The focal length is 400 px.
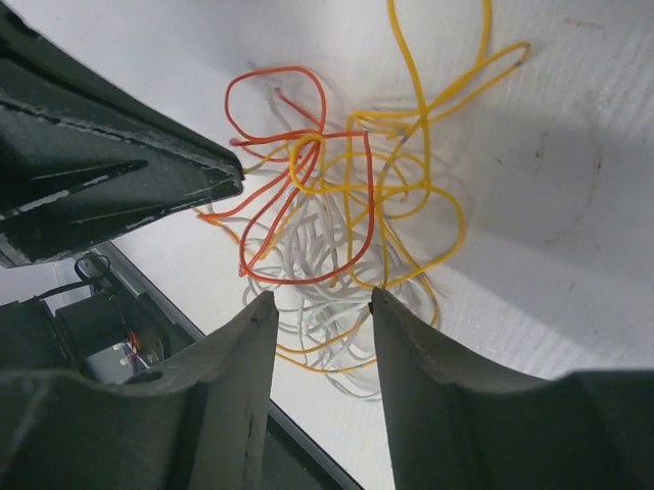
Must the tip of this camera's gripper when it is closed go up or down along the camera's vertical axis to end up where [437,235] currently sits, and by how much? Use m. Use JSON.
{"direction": "up", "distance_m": 0.024}

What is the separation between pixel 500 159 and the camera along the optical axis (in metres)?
0.14

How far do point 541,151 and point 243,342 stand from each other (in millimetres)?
107

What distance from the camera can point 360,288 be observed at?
0.20 m

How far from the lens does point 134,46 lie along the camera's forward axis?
27.8 centimetres

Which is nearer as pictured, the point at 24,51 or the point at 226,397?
the point at 226,397

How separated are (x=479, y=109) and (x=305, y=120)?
8.5 cm

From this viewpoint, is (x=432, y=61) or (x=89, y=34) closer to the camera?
(x=432, y=61)

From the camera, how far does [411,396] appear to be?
0.285ft

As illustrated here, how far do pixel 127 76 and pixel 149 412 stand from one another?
0.32m

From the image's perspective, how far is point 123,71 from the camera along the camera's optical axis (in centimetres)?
30.3

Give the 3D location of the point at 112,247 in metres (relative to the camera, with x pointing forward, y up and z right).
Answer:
(0.447, 0.003, -0.243)

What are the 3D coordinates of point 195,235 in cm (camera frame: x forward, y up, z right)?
(30.4, 1.2, -10.1)

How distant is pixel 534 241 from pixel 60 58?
16.4 centimetres

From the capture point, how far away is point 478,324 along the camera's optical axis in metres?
0.16

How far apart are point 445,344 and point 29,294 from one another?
810mm

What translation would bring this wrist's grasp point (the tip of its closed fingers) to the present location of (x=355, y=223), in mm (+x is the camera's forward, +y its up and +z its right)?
(38, 30, 14)

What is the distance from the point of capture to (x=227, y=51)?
21.2cm

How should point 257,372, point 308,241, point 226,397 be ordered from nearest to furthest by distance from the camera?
point 226,397
point 257,372
point 308,241

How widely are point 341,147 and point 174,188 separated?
0.07m

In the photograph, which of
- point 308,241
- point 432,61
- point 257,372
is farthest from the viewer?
point 308,241

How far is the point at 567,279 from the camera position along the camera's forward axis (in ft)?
0.43

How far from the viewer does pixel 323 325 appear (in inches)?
8.87

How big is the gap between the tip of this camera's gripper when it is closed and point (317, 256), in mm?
60

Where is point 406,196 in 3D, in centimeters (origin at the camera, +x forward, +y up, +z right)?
(16.5, 2.2, 3.2)

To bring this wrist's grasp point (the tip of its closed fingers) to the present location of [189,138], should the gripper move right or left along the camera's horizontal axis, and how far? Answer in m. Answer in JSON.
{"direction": "left", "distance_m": 0.048}

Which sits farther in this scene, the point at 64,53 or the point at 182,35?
the point at 182,35
